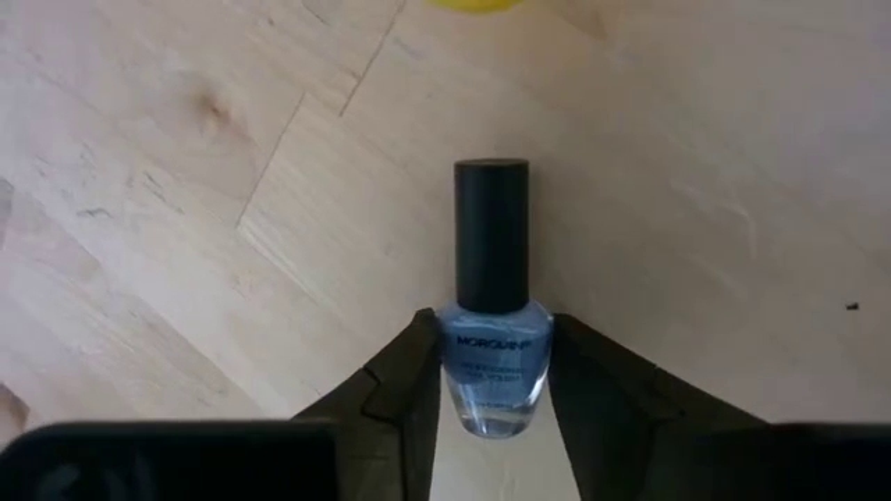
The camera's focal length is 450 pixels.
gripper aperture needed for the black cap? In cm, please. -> 1.3 cm.
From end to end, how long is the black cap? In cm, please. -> 2.8 cm.
